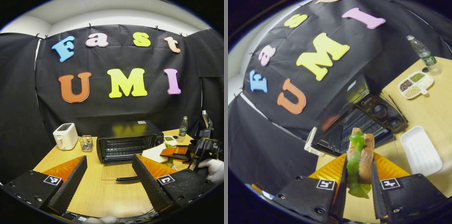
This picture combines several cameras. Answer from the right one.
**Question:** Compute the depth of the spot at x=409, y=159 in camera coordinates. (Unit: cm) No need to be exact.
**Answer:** 20cm

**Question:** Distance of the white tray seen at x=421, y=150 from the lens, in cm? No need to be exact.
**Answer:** 18cm

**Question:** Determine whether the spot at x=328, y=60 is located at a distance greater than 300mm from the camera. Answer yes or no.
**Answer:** Yes

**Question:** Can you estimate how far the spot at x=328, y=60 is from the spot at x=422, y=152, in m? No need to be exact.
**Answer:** 0.75m

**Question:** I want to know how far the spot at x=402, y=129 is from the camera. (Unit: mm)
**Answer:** 293mm

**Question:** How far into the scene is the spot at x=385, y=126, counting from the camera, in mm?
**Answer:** 302mm

